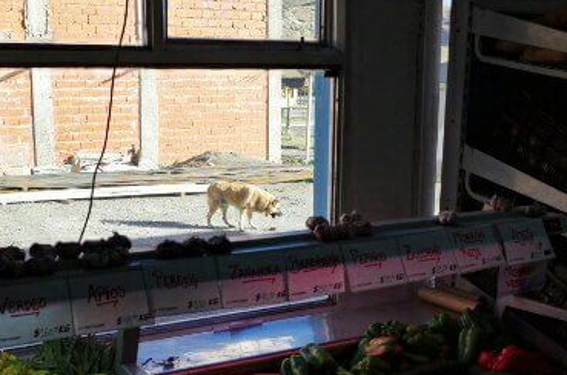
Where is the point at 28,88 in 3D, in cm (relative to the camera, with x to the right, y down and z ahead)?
(-104, -41, 309)

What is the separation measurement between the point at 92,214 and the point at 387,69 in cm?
159

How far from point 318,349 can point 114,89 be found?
1374 mm

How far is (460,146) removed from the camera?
3.63 metres

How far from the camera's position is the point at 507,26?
11.1 ft

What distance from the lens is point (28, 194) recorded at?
10.7 ft

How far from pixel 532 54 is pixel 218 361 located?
5.95ft

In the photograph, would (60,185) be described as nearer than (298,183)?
Yes

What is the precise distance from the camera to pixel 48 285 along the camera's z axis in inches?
75.1

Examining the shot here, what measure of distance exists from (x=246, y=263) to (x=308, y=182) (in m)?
1.85

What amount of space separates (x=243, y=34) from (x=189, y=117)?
0.44 m

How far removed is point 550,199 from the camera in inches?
130

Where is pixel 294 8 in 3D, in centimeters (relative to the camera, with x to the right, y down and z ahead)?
(5, -84, 369)

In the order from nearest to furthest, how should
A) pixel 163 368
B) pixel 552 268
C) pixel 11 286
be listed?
pixel 11 286, pixel 163 368, pixel 552 268

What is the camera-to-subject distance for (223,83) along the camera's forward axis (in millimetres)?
3577

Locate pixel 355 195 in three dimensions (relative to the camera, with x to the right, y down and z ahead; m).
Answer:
(0.35, 0.04, 3.83)

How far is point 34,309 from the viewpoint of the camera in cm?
185

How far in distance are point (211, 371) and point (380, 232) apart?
0.85m

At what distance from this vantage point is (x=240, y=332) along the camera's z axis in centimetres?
362

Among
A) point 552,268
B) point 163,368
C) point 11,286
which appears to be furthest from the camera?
point 552,268

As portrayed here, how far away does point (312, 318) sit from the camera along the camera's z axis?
388 cm

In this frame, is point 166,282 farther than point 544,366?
No
